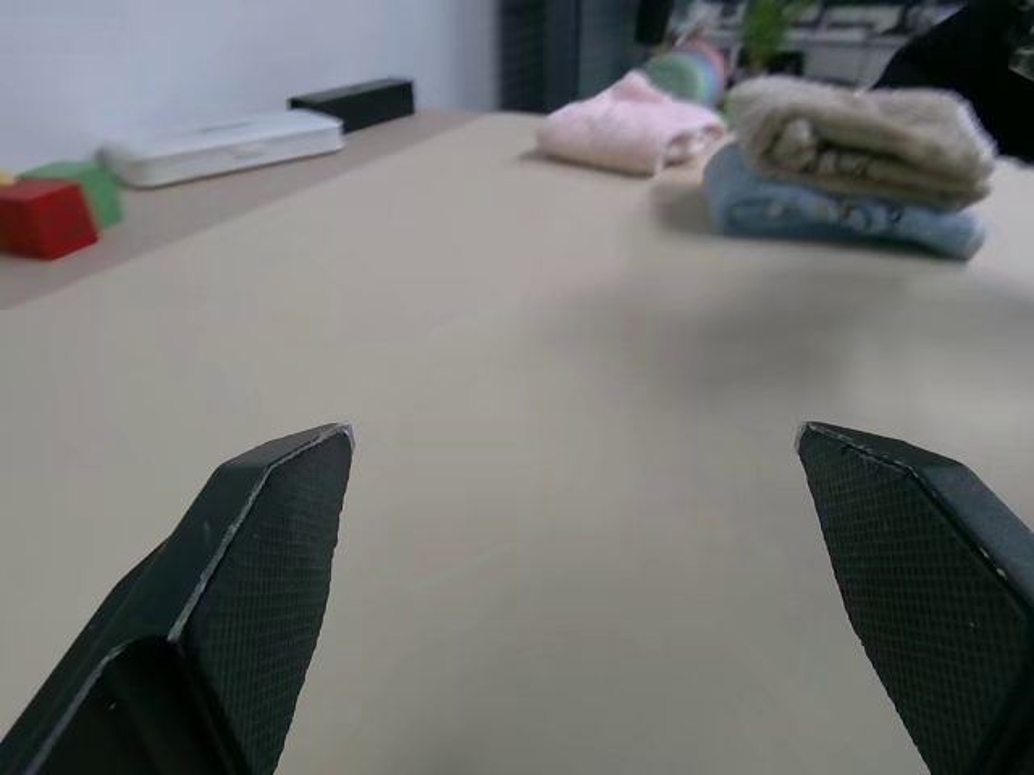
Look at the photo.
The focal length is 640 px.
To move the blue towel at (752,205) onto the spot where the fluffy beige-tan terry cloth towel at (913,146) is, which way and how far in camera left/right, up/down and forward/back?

right: 80 mm / up: 24 mm / back: 41 mm

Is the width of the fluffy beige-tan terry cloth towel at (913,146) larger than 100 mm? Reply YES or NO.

NO

